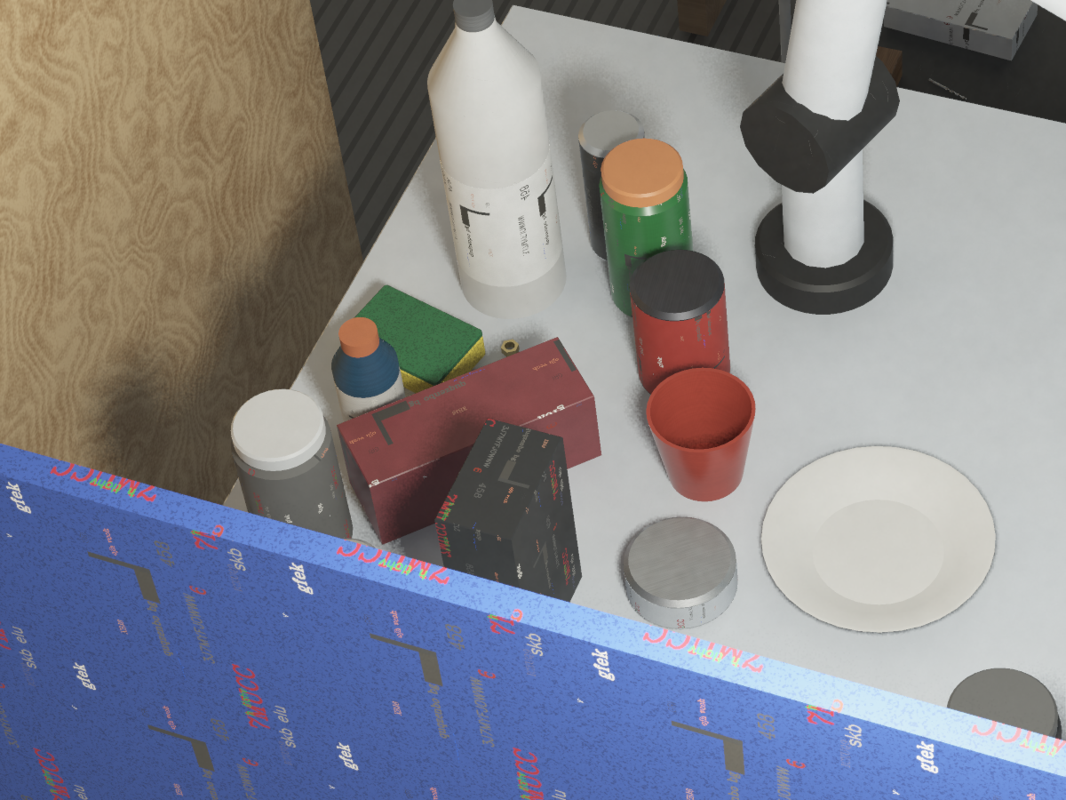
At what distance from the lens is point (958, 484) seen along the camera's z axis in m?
2.300

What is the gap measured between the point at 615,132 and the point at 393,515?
361 mm

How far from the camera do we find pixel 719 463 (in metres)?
2.289

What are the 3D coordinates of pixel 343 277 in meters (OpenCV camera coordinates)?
(-0.194, -0.125, 3.082)

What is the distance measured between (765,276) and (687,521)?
0.265 meters

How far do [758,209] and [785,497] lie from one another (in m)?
0.323

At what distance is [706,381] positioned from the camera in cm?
232.8

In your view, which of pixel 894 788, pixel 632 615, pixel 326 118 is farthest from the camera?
pixel 326 118

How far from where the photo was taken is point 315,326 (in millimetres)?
3046

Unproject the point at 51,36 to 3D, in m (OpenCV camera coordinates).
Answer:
(-0.383, -0.289, 2.399)

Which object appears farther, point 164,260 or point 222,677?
point 164,260

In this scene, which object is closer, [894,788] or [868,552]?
[894,788]

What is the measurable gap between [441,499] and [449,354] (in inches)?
5.69

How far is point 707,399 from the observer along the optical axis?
234.0cm

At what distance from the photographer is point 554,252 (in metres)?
2.448

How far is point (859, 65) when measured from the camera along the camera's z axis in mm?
2252

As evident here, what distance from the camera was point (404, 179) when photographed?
373.6cm
